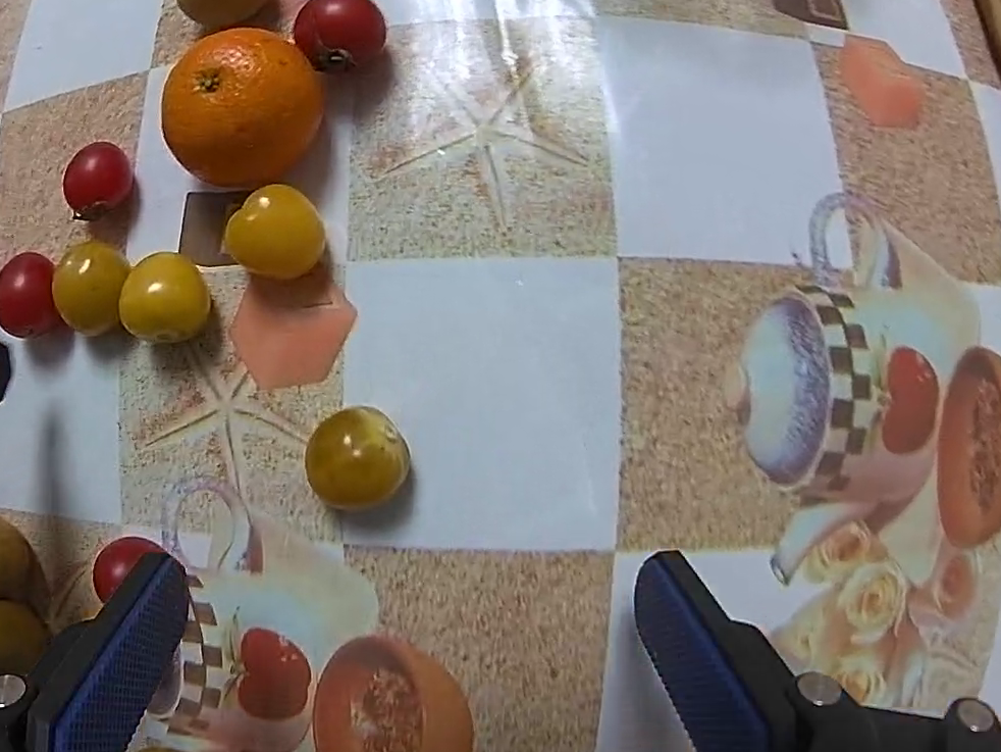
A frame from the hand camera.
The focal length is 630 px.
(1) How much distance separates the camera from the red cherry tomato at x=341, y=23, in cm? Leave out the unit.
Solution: 12.7
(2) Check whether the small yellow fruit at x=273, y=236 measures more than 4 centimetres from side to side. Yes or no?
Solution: no
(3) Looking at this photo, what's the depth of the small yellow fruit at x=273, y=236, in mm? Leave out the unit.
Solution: 132
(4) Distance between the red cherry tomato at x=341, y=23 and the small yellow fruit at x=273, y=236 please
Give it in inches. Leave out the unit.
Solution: 2.1
